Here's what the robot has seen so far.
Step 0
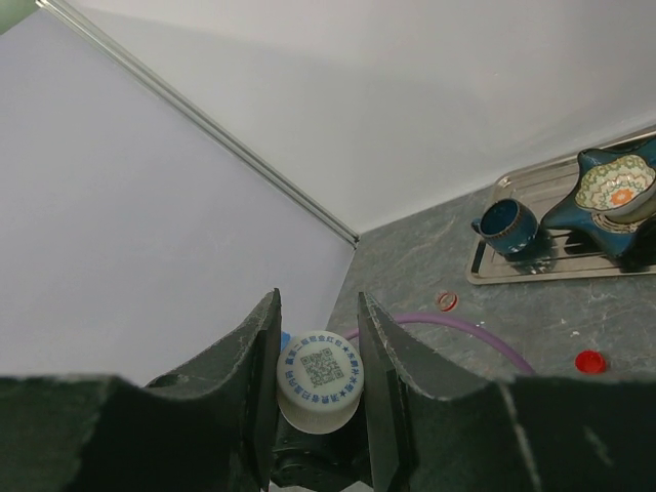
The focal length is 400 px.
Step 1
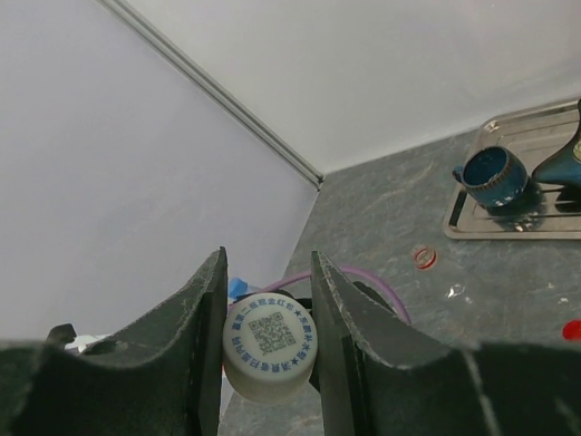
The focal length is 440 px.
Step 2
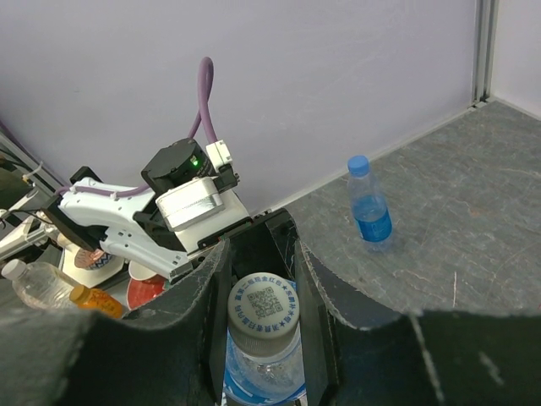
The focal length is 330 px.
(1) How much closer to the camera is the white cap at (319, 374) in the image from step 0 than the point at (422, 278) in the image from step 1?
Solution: 0.605 m
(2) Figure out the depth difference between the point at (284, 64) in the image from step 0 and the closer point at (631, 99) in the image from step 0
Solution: 0.183 m
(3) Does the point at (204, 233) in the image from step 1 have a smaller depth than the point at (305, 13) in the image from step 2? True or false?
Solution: false
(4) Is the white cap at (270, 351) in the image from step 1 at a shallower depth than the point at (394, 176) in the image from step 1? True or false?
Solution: true
